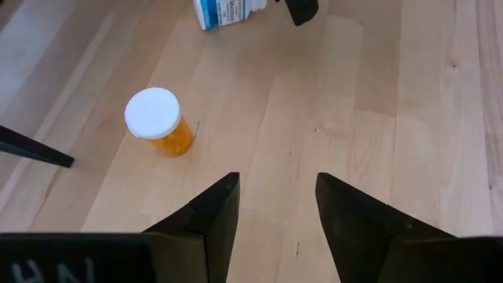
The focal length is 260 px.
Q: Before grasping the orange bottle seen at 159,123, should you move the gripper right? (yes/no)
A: no
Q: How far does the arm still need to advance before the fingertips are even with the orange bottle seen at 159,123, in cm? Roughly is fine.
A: about 10 centimetres
